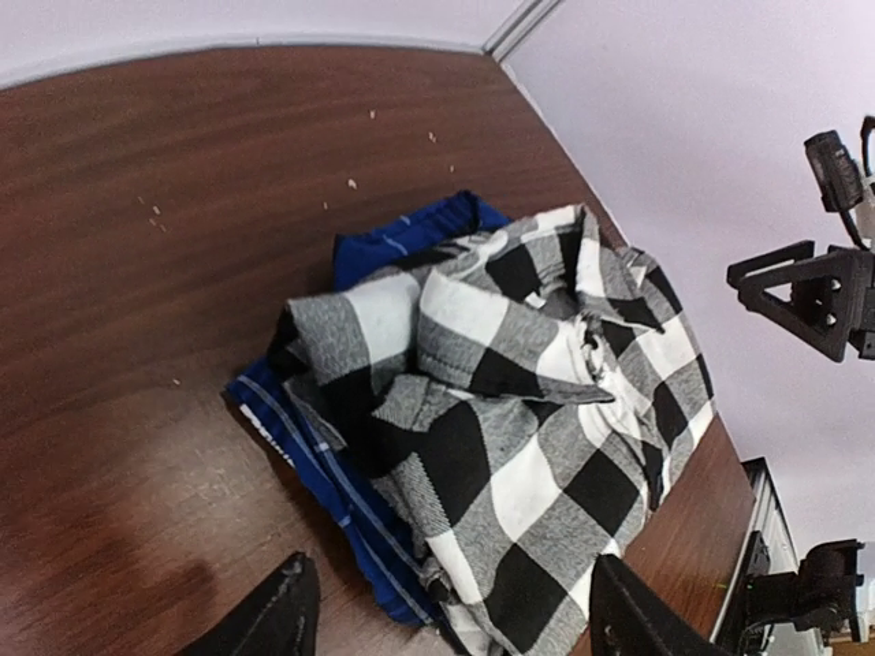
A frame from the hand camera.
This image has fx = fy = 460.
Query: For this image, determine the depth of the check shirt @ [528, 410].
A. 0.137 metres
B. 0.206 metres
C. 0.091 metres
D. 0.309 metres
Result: B
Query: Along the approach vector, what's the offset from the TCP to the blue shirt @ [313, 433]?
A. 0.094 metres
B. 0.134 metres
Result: A
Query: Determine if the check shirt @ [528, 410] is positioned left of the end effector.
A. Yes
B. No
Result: B
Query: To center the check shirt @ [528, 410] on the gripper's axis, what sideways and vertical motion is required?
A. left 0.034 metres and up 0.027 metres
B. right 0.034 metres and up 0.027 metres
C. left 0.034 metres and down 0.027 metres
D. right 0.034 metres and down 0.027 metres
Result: D
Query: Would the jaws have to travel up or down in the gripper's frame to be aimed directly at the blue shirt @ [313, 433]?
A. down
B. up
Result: A
